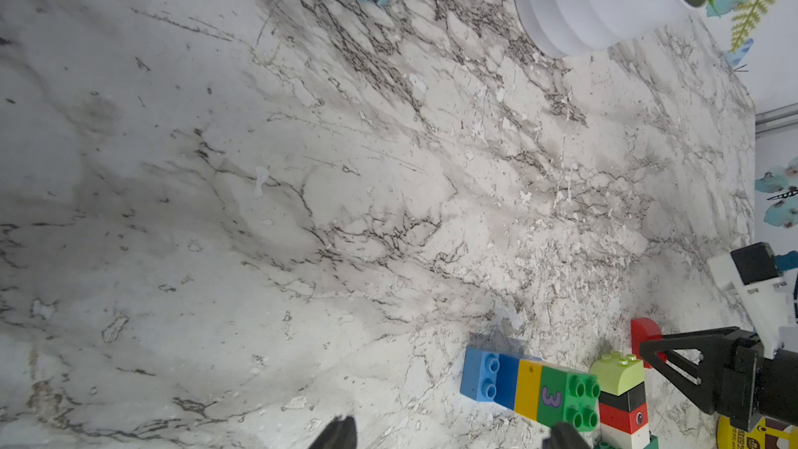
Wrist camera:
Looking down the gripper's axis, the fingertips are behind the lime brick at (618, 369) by 0.175 m.
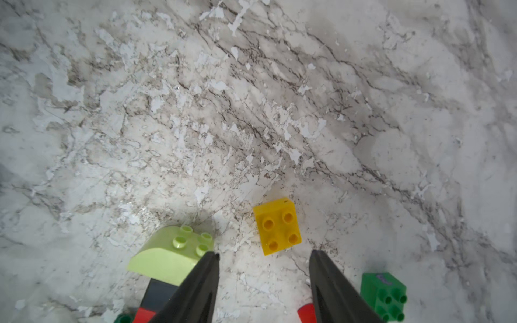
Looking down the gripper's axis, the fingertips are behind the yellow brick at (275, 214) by 0.045 m.
